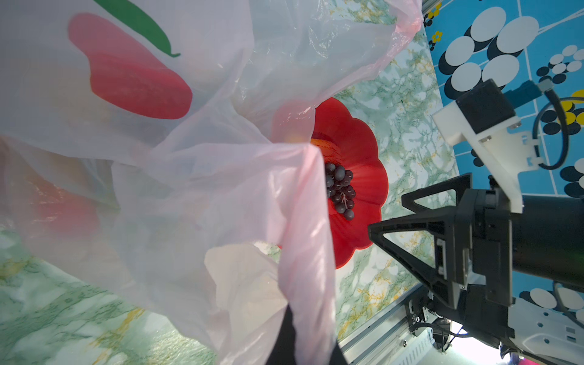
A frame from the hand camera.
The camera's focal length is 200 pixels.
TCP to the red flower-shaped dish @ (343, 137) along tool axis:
311mm.
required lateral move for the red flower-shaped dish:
Right.
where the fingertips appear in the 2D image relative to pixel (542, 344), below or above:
Above.
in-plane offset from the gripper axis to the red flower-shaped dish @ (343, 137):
Right 80mm, down 33mm.
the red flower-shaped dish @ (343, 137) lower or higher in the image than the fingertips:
Higher.
